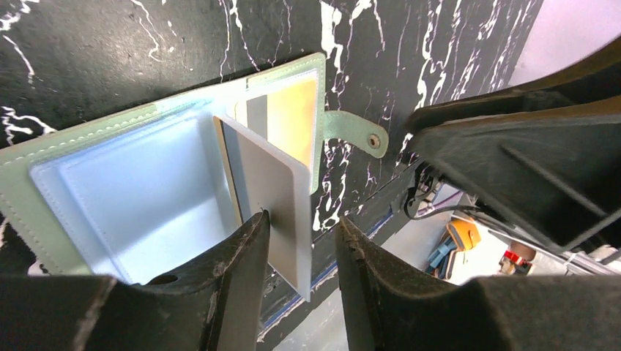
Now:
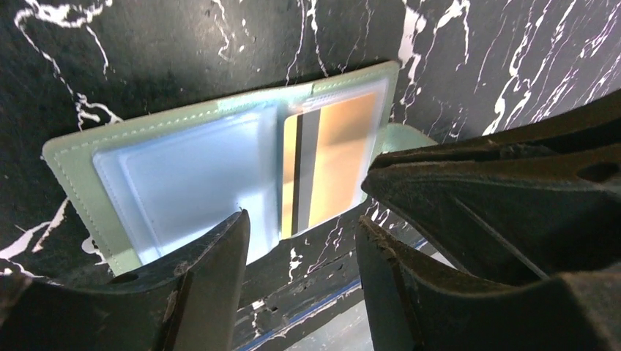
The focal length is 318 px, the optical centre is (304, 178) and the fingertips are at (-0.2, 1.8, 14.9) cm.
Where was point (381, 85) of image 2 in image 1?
[311, 75]
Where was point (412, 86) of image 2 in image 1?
[340, 75]
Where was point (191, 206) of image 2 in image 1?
[144, 213]
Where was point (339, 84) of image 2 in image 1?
[271, 77]
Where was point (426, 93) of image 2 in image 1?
[354, 81]
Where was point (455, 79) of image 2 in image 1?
[377, 65]
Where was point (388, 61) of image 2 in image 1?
[314, 53]
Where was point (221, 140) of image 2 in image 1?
[164, 140]
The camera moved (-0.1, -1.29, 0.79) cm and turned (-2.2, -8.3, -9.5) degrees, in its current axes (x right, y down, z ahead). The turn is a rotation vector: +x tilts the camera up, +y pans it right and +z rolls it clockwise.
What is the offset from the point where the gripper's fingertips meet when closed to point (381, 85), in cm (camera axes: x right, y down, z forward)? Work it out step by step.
Same point in image 1: (311, 75)
Lens distortion: small
Corrected for the turn = (311, 75) rotated by (2.2, 8.3, 9.5) degrees = (376, 66)
Shift in y = 66 - 85 = -19 px
Pixels from centre = 66 - 178 = -112 px
Depth = (focal length · move down - pixels from centre · move ahead) / shift = (318 · (-1.29) - (-112) · 0.79) / (-19) = (-410.22 - (-88.48)) / (-19) = -321.74 / (-19) = 16.9 cm
Right of the camera = (x - centre x) · depth / focal length = (381 - 304) · 16.9 / 318 = 4.1 cm
Down from the camera = (y - centre y) · depth / focal length = (85 - 178) · 16.9 / 318 = -4.9 cm
From the fingertips = (right, down, depth) - fingertips = (4.1, -4.9, 16.9) - (-0.2, 1.8, 14.9) = (4.3, -6.7, 2.0) cm
Is that point where the fingertips would close? no
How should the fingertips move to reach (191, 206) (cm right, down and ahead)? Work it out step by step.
Same point in image 1: (144, 213)
Lens distortion: small
Corrected for the turn = (144, 213) rotated by (2.2, 8.3, 9.5) degrees = (196, 177)
Shift in y = 177 - 206 = -29 px
Pixels from centre = 177 - 178 = -1 px
Depth = (focal length · move down - pixels from centre · move ahead) / shift = (318 · (-1.29) - (-1) · 0.79) / (-29) = (-410.22 - (-0.79)) / (-29) = -409.43 / (-29) = 14.1 cm
Right of the camera = (x - centre x) · depth / focal length = (191 - 304) · 14.1 / 318 = -5.0 cm
Down from the camera = (y - centre y) · depth / focal length = (206 - 178) · 14.1 / 318 = 1.2 cm
From the fingertips = (right, down, depth) - fingertips = (-5.0, 1.2, 14.1) - (-0.2, 1.8, 14.9) = (-4.8, -0.6, -0.8) cm
Is that point where the fingertips would close? maybe
